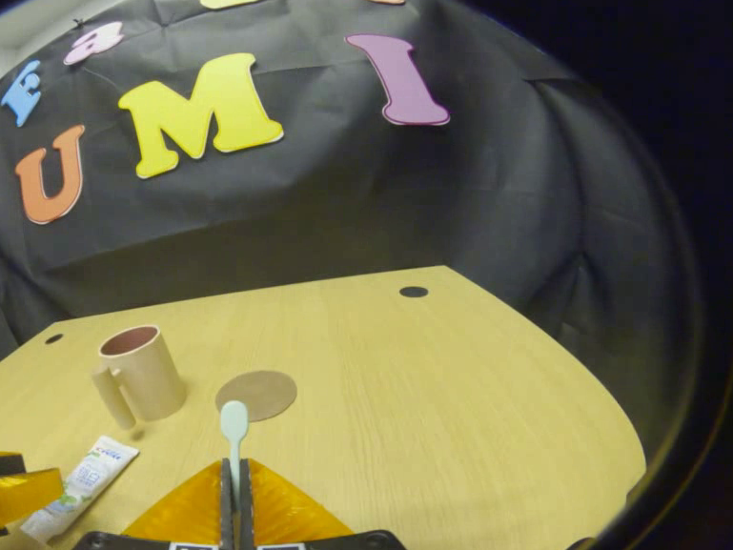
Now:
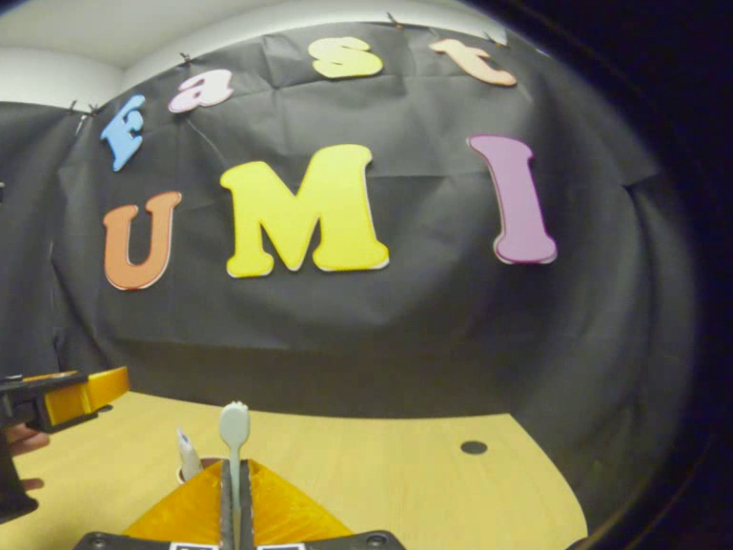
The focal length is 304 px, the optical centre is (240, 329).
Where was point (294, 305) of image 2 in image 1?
[203, 186]
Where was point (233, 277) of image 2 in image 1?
[143, 179]
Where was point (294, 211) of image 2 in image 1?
[189, 111]
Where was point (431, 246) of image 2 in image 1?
[321, 117]
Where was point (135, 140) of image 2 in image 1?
[34, 96]
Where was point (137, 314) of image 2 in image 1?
[63, 239]
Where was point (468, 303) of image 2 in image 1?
[367, 160]
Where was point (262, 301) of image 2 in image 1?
[174, 190]
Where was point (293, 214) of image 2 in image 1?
[189, 114]
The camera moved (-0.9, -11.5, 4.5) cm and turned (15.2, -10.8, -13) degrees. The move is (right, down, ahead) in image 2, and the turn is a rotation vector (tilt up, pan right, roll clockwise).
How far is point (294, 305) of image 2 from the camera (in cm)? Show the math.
Match in image 1: (203, 186)
Lens distortion: too large to triangulate
Estimated depth ~ 59.2 cm
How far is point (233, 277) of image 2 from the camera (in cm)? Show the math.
Match in image 1: (143, 179)
Lens distortion: too large to triangulate
Estimated depth ~ 66.3 cm
